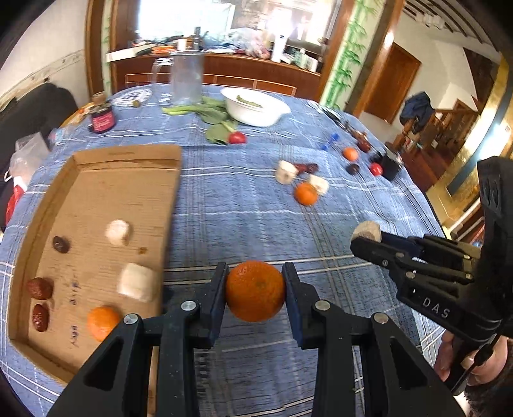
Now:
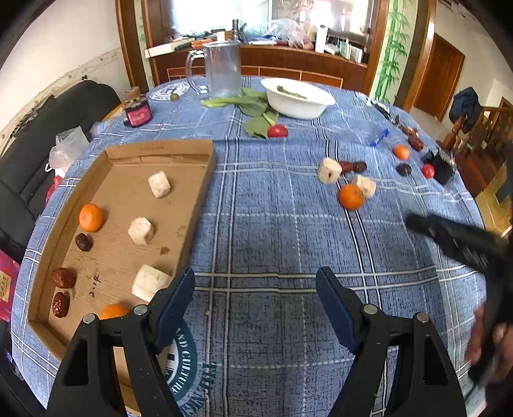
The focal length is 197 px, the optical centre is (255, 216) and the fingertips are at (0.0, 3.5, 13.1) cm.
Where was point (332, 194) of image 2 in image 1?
[289, 192]
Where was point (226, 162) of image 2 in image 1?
[190, 166]
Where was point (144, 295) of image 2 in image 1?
[134, 294]
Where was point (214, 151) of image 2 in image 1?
[181, 157]
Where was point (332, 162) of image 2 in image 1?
[288, 164]
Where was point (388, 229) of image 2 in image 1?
[341, 220]
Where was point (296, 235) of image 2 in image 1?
[261, 229]
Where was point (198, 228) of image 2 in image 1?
[172, 228]
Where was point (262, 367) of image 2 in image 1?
[251, 347]
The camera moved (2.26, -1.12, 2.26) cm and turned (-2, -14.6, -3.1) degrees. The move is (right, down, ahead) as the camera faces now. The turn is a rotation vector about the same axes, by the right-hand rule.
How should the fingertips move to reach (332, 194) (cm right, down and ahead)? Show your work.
In image 1: (289, 192)
Lens distortion: too large to triangulate
Depth ~ 24.2 cm
Right of the camera ~ 10.0 cm
Down from the camera ~ -2.8 cm
Offset = (right, down, depth) - fingertips = (10.0, -2.8, 24.2) - (0.0, 3.5, 13.1) = (10.0, -6.3, 11.1) cm
Between the fingers? no
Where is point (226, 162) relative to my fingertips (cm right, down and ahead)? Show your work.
In image 1: (190, 166)
Lens distortion: too large to triangulate
Depth ~ 27.2 cm
Right of the camera ~ -4.2 cm
Down from the camera ~ -7.7 cm
Offset = (right, down, depth) - fingertips = (-4.2, -7.7, 27.2) - (0.0, 3.5, 13.1) = (-4.2, -11.2, 14.1) cm
Between the fingers? no
